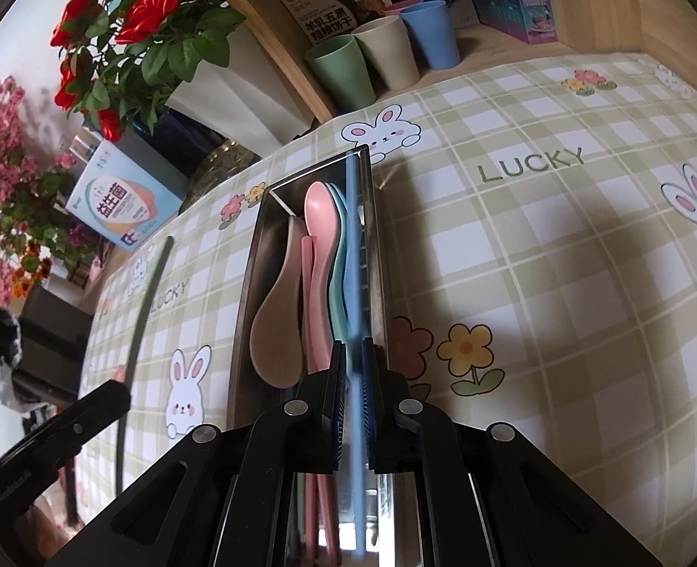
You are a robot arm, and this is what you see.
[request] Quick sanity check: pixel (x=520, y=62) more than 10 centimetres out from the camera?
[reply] yes
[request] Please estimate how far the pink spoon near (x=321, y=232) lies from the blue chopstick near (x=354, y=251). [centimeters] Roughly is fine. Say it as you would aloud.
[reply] four centimetres
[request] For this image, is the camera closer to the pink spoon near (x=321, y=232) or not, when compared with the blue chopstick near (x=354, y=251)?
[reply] no
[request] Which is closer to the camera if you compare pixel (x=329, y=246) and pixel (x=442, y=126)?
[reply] pixel (x=329, y=246)
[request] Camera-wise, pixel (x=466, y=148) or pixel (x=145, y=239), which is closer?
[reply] pixel (x=466, y=148)
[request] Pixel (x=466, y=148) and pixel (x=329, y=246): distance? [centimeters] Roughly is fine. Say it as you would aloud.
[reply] fourteen centimetres
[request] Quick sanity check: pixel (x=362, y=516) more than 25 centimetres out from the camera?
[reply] no
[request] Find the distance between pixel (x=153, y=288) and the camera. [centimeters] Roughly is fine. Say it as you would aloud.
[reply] thirty-six centimetres
